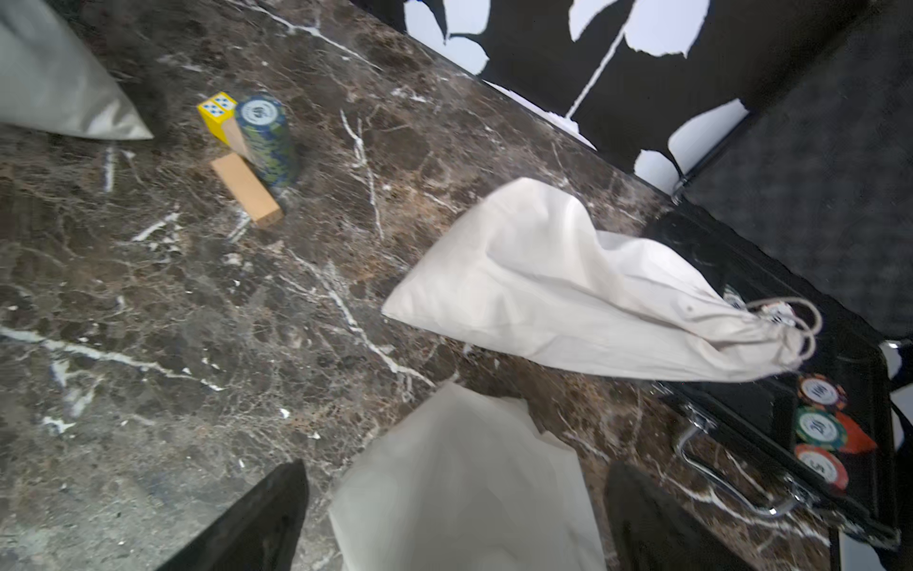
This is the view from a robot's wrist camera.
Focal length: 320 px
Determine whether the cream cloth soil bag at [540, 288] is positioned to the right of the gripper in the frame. Yes.
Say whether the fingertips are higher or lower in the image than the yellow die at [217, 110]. In the image, the fingertips appear lower than the yellow die at [217, 110].
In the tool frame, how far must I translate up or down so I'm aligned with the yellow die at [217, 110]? Shift 0.098 metres up.
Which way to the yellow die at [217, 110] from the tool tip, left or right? Easy: left.
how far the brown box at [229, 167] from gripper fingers Something like 0.336 metres.
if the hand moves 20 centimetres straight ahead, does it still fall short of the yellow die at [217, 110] Yes.
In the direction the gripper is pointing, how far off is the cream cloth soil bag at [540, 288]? The cream cloth soil bag at [540, 288]: 0.147 metres.
